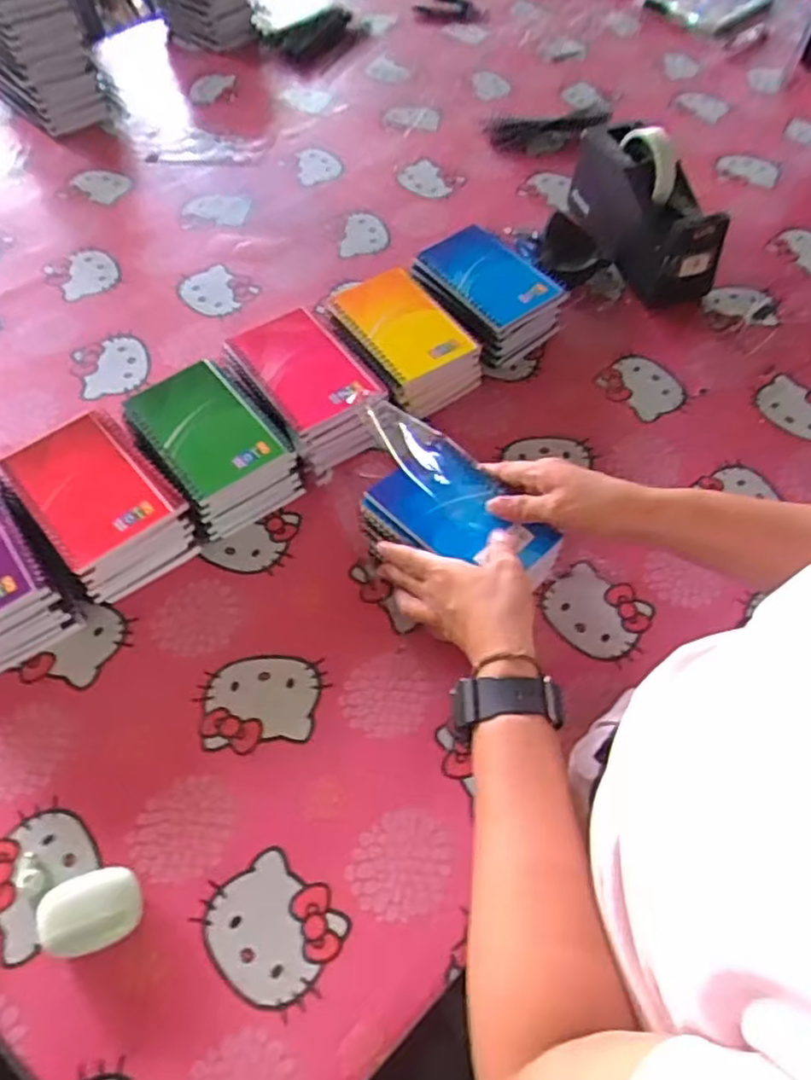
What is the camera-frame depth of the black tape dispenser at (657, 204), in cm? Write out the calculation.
Opposite edges: (585, 135), (711, 288)
Physical span parallel to the image plane ≈ 21.5 cm
Span in the image = √((711 − 585)² + (288 − 135)²) = 198 px
Focal length ≈ 680 px
Depth = focal length × physical span / span in the image = 680 × 21.5 / 198 = 73.8 cm
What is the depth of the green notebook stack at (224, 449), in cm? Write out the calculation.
Opposite edges: (165, 378), (265, 517)
Physical span parallel to the image plane ≈ 14.5 cm
Span in the image = √((265 − 165)² + (517 − 378)²) = 171 px
Depth = focal length × physical span / span in the image = 680 × 14.5 / 171 = 57.7 cm
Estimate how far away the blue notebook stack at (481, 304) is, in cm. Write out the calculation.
Opposite edges: (449, 236), (539, 346)
Physical span parallel to the image plane ≈ 14.4 cm
Span in the image = √((539 − 449)² + (346 − 236)²) = 142 px
Depth = focal length × physical span / span in the image = 680 × 14.4 / 142 = 69.0 cm
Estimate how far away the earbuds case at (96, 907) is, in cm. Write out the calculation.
Opposite edges: (35, 911), (143, 911)
Physical span parallel to the image plane ≈ 6.6 cm
Span in the image = 143 − 35 = 108 px
Depth = focal length × physical span / span in the image = 680 × 6.6 / 108 = 41.6 cm
